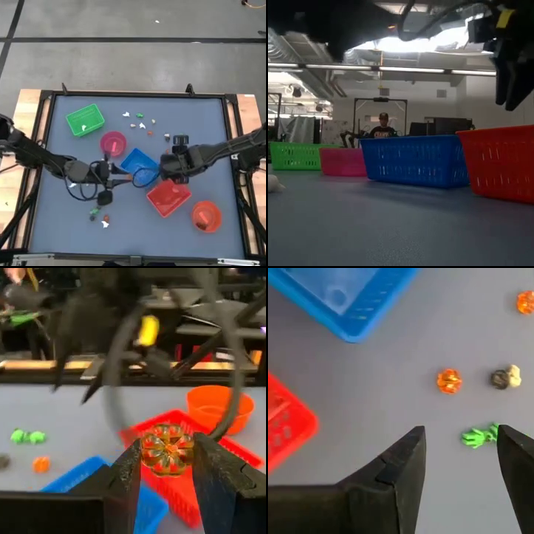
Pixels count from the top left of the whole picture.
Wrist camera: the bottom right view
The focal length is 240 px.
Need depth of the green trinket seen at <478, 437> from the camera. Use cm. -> Roughly 24.6 centimetres.
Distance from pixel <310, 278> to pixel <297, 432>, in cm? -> Somewhere around 10.7 centimetres.
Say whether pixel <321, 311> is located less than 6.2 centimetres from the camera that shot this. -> No.
